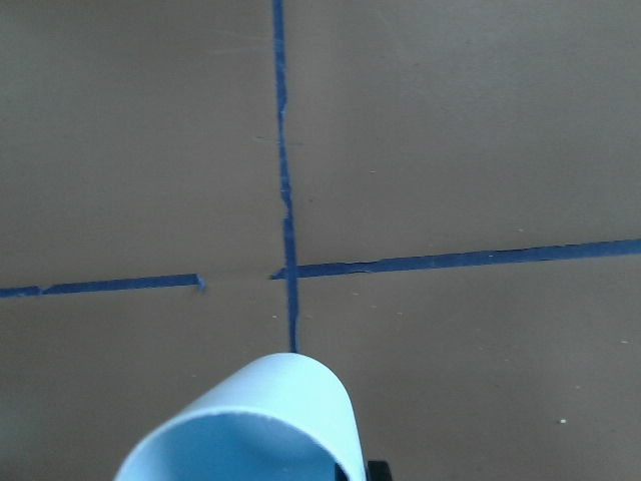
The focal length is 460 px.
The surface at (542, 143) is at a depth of 33.1 centimetres.
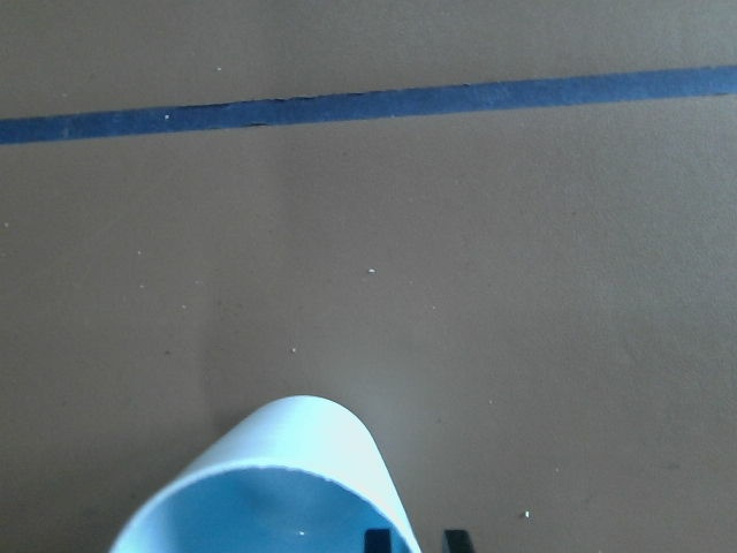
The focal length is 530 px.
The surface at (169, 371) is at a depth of 20.9 centimetres.
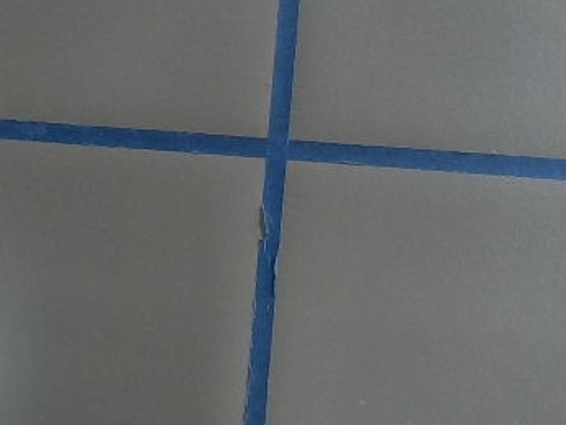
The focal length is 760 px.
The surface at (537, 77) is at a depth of 37.0 centimetres.
